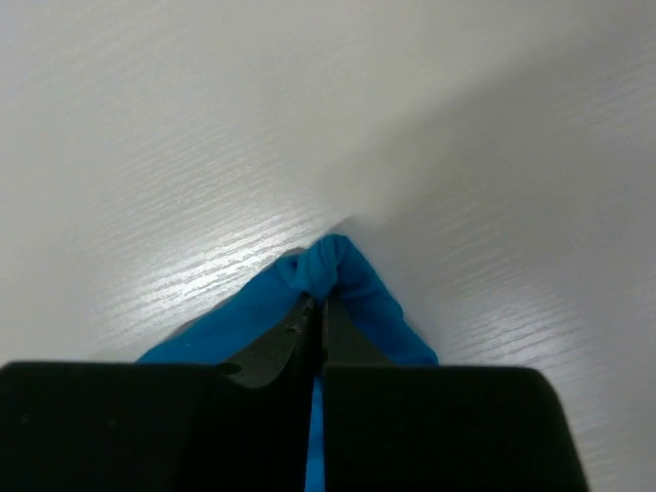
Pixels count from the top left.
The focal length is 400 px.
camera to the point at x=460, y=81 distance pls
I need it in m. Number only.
0.133
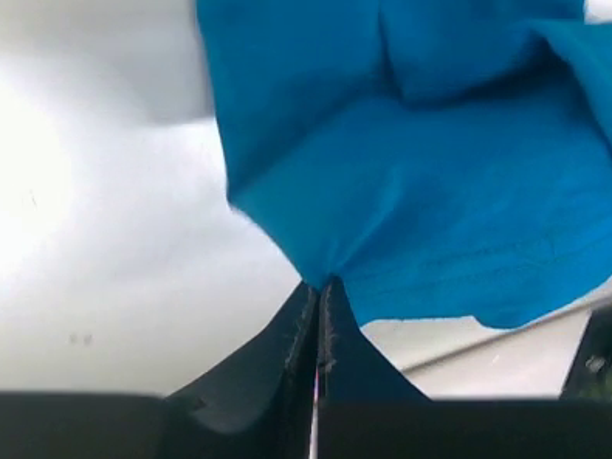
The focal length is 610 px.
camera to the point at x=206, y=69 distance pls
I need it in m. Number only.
0.223
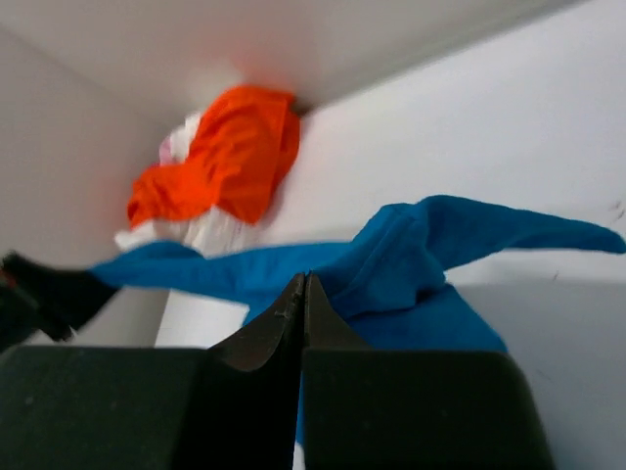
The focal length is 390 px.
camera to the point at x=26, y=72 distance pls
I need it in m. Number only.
0.737
